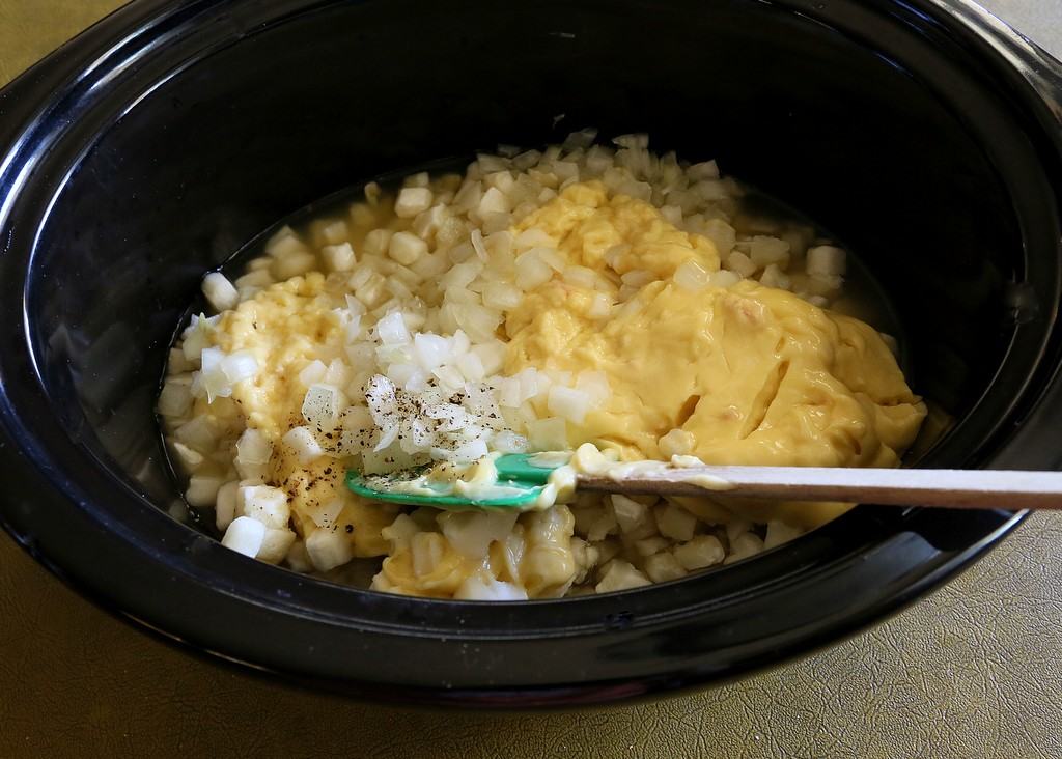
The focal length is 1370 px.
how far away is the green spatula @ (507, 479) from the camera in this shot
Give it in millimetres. ~475 mm
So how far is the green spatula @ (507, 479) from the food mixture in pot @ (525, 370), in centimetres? ~6.3 cm
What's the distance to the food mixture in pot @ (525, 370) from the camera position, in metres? ~0.525 m
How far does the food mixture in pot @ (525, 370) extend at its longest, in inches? ~11.2 in
